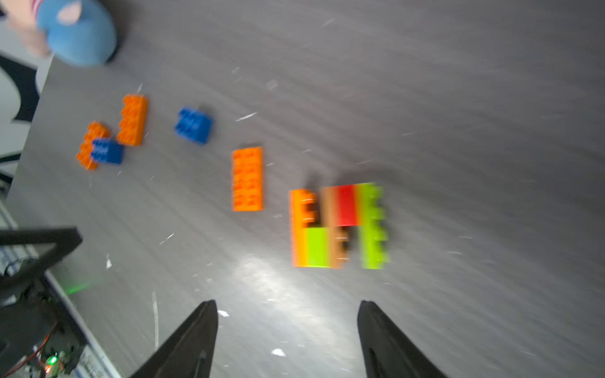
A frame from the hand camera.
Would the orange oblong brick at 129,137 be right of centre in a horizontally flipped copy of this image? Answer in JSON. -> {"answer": "yes"}
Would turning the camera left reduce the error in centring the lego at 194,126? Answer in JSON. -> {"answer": "yes"}
